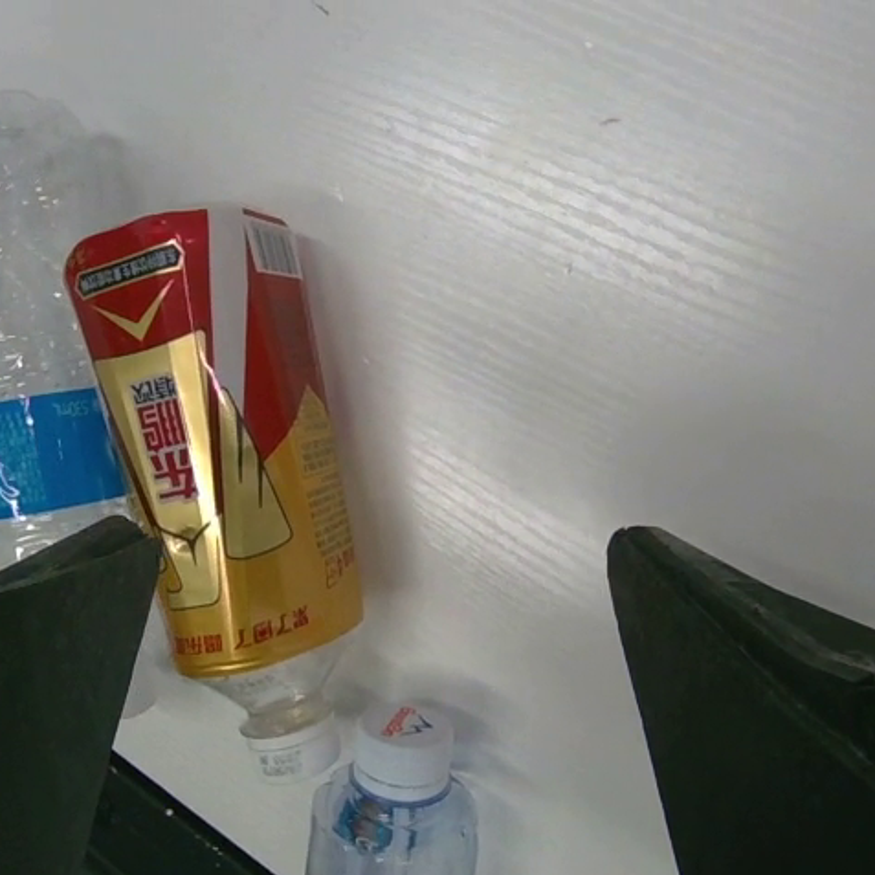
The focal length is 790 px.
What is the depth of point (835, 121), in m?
0.223
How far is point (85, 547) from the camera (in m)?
0.123
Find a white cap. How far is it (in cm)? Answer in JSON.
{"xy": [406, 732], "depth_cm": 25.1}
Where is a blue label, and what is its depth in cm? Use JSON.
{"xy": [39, 441], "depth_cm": 25.8}
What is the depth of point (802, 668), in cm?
8.1
